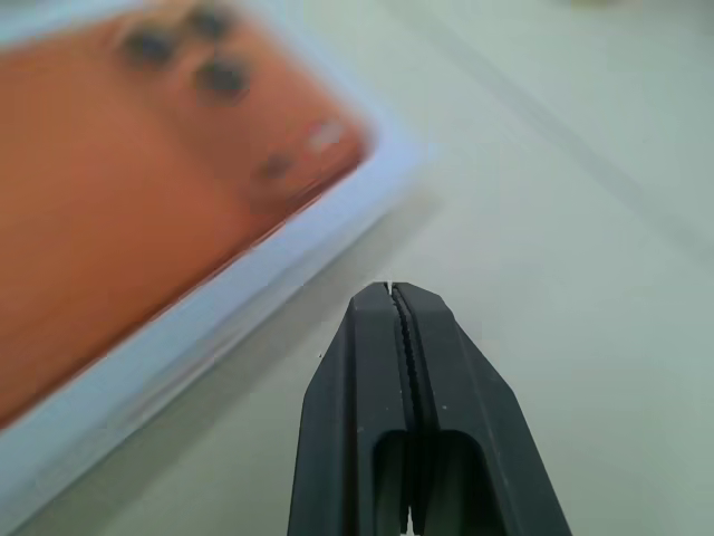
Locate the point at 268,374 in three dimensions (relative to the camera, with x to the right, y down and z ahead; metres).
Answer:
(-0.025, 0.032, 0.132)

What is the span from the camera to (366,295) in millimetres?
86

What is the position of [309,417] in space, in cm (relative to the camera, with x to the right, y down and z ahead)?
(-0.6, 2.2, 6.4)

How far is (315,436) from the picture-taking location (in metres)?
0.061

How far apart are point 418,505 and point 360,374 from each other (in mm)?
22

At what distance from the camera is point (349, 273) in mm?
153

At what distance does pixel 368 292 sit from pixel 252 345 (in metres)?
0.059

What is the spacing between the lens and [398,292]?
8.9 cm

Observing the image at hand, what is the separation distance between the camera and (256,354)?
5.24 inches

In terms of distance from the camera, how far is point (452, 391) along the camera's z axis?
63 mm

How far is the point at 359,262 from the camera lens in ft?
0.513

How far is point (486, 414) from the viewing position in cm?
6.2

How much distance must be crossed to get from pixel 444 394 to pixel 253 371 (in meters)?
0.082

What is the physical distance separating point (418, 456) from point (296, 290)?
89mm

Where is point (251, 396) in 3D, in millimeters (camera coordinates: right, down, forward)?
(-29, 38, 128)

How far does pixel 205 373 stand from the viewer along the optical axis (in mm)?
126

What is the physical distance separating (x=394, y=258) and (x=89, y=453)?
0.109 m

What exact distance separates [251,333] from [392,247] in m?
0.061

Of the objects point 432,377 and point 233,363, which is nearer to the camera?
point 432,377
